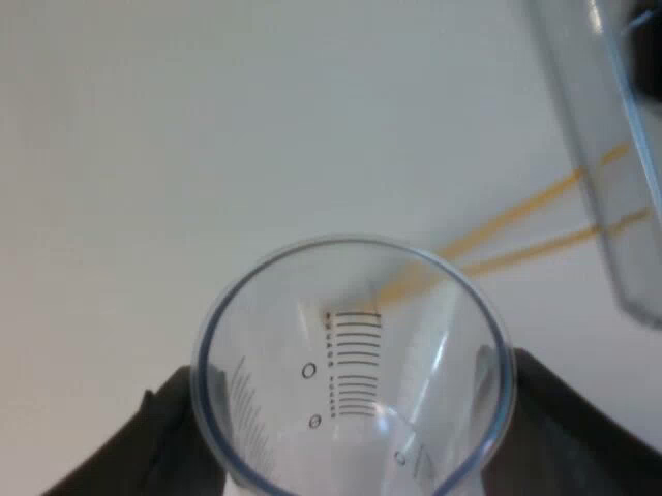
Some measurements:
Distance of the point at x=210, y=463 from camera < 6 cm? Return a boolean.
False
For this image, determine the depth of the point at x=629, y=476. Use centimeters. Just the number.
7.5
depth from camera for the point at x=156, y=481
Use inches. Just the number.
3.1
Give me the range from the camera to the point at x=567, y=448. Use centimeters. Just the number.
8.2
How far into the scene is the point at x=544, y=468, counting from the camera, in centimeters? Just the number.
8.7
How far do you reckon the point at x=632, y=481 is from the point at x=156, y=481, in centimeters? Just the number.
5.7
